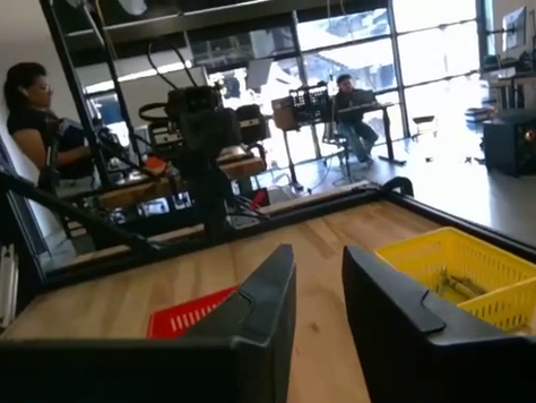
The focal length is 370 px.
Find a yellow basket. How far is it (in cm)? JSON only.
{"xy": [443, 249], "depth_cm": 46.0}
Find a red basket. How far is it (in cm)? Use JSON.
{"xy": [172, 320], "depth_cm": 41.4}
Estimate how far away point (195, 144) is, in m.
0.55
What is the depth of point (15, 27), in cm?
298.1
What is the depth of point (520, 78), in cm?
332.2
